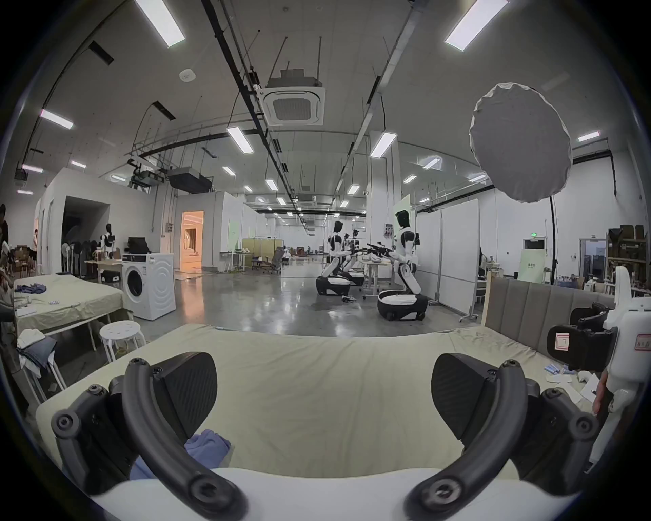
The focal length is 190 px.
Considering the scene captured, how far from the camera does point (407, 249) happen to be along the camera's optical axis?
8.098ft

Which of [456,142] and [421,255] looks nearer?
[421,255]

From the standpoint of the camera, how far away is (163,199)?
17.309 ft

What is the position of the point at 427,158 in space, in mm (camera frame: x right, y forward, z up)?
(4256, 6602, 4323)

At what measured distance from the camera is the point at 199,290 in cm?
383.6

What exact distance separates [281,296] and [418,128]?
262.60 inches

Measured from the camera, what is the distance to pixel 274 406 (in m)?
0.460

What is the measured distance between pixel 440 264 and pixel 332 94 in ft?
16.402

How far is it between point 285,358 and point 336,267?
3.564 m

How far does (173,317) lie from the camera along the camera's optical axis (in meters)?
2.083

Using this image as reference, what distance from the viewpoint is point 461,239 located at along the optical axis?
2.634 m

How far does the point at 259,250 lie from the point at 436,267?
20.783 feet

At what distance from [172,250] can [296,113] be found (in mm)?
6914

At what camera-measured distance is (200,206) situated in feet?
20.670

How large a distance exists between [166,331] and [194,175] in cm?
563.6

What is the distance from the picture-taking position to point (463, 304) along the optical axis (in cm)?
250.9

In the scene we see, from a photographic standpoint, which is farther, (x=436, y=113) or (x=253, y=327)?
(x=436, y=113)

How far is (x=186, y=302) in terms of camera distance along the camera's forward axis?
2845 mm

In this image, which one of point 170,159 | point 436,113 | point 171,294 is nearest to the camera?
point 171,294

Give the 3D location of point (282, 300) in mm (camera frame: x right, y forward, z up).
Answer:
(-843, 3689, -761)

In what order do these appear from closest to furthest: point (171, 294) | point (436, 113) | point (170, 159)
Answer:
1. point (171, 294)
2. point (436, 113)
3. point (170, 159)

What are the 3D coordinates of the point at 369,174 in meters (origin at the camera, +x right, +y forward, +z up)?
(1.525, 6.238, 3.060)
